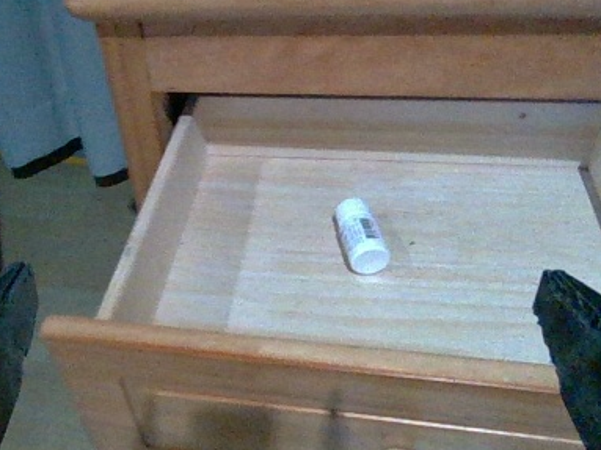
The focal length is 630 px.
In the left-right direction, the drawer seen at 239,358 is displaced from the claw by 0.1 in left.
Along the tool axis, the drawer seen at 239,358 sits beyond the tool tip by 5.5 in.
